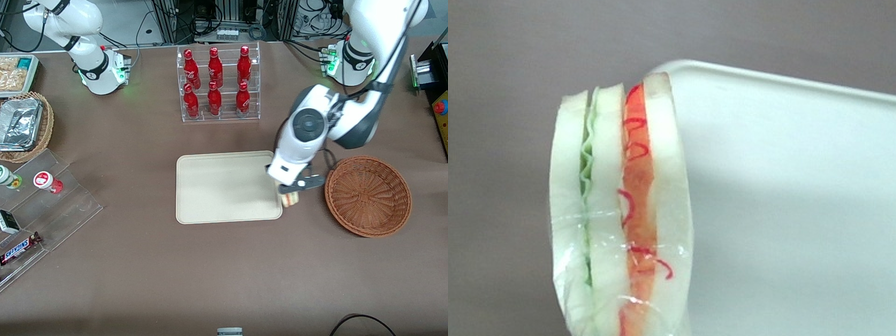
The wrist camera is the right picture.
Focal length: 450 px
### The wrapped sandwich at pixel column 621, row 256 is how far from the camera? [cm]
~14.0 centimeters

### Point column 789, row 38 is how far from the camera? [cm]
~29.5 centimeters

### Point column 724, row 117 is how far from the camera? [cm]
~30.1 centimeters

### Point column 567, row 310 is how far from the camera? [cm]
~13.4 centimeters

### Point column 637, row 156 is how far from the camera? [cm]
~16.1 centimeters

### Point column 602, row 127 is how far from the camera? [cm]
~17.3 centimeters

